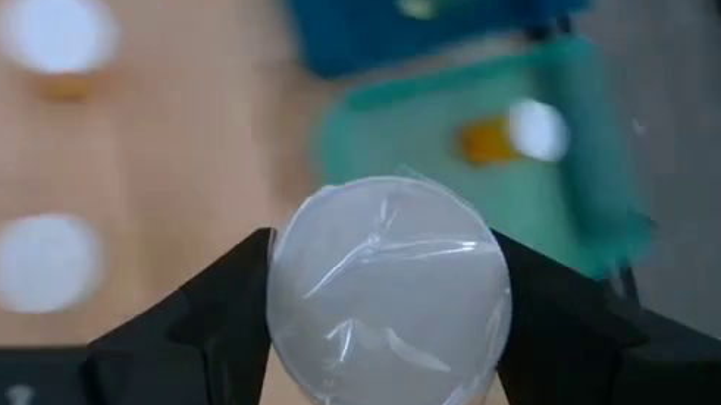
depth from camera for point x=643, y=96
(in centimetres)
Somewhere near 169.5 centimetres.
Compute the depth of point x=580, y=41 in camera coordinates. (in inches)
Maybe 16.1 inches.
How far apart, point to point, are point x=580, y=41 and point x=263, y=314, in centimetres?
Approximately 40.7 centimetres.
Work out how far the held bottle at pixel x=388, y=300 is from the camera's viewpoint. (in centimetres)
The depth is 8.5 centimetres.
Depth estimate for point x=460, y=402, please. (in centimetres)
Roughly 8.5 centimetres.
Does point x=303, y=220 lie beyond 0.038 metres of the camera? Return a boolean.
true
